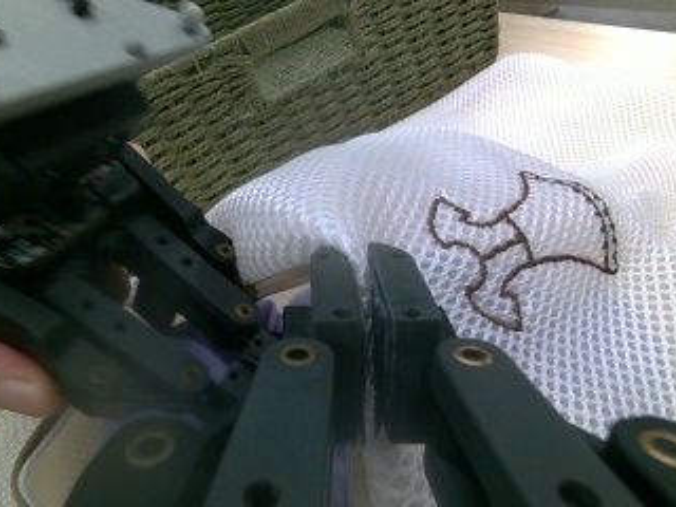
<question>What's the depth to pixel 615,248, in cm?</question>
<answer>18.2</answer>
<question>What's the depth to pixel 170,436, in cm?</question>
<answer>6.8</answer>
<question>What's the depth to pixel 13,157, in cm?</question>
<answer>6.8</answer>
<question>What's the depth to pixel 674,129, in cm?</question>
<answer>28.8</answer>
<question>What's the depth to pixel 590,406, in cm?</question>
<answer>15.8</answer>
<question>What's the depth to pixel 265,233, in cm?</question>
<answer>14.8</answer>
